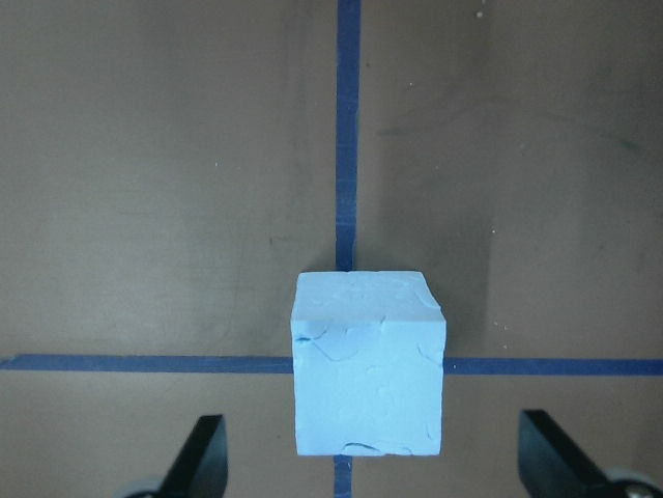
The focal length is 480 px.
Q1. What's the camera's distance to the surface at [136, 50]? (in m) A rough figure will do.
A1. Approximately 0.21 m.

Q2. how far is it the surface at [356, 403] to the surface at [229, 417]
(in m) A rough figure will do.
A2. Straight line: 0.10 m.

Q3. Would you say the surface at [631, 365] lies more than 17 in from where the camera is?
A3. nope

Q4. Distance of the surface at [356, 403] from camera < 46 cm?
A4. yep

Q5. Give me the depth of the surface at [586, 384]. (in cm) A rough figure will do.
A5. Estimated at 26 cm.

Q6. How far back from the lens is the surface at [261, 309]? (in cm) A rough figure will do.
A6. The depth is 25 cm.

